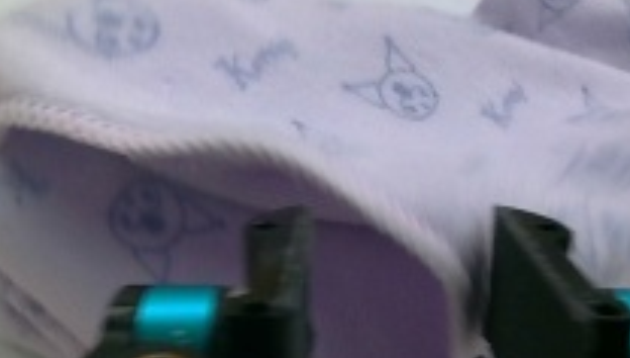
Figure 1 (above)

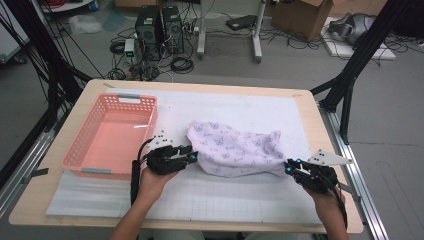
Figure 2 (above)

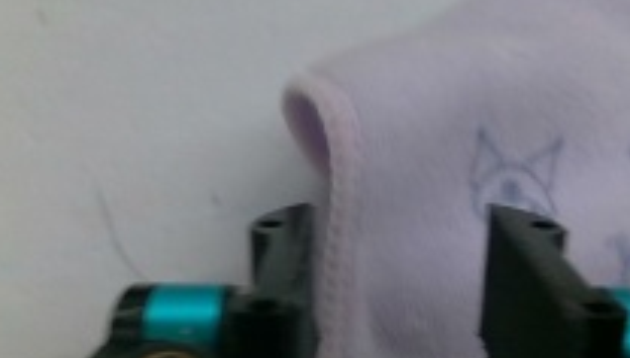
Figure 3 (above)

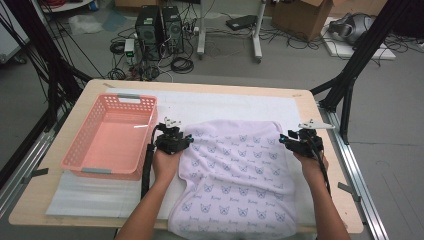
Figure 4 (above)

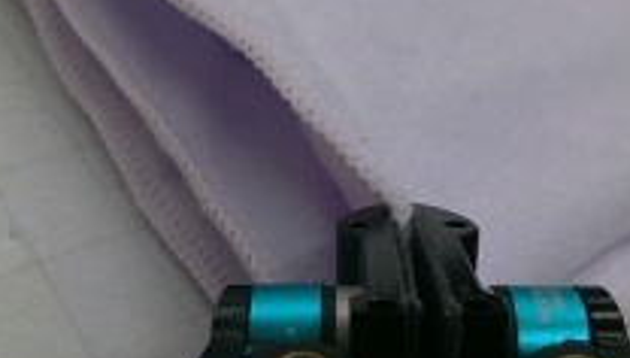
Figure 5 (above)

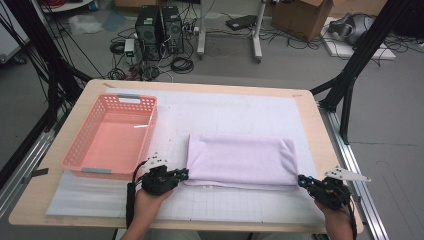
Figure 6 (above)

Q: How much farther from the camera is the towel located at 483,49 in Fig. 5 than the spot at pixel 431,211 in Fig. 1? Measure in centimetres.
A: 10.8
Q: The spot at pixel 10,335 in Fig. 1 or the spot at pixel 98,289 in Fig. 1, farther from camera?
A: spot at pixel 10,335 in Fig. 1
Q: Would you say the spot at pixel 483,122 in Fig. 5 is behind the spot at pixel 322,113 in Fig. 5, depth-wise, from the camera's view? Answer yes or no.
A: yes
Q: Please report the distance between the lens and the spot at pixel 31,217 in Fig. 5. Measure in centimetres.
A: 13.3
